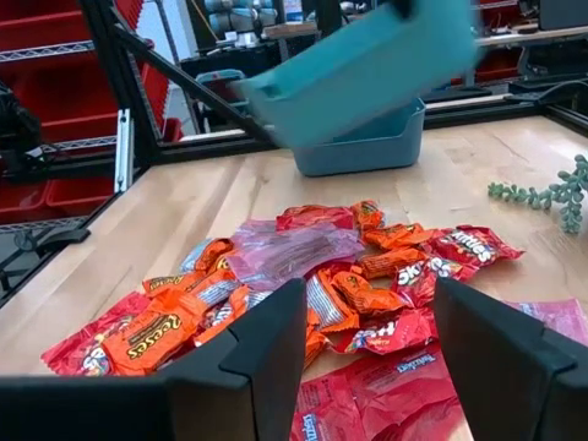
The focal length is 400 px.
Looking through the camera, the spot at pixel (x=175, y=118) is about 2.133 m away.
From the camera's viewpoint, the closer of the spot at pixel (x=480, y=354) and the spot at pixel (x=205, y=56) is the spot at pixel (x=480, y=354).
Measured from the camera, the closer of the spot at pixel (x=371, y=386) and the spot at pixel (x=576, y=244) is the spot at pixel (x=371, y=386).
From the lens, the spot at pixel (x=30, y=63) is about 1.680 m away.
